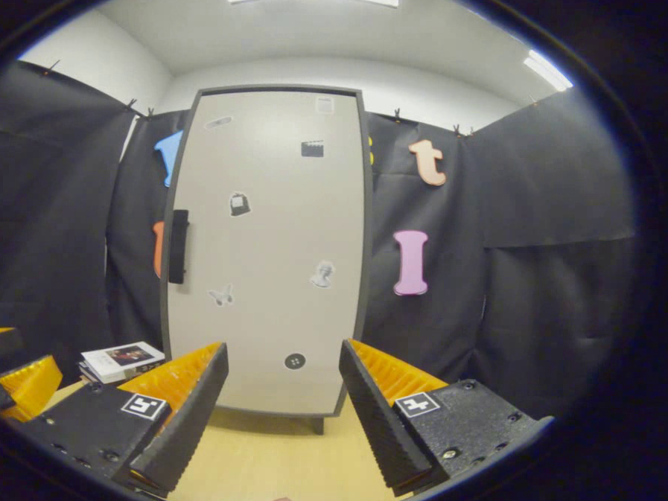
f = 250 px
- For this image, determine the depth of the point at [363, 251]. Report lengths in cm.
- Roughly 44.9 centimetres.
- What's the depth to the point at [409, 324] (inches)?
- That's 41.6 inches.
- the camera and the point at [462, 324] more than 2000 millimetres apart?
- no
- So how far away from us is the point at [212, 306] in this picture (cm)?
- 39.4 centimetres or so.
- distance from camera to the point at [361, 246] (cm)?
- 44.8 centimetres or so.
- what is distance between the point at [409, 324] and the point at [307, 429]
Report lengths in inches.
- The distance is about 28.1 inches.
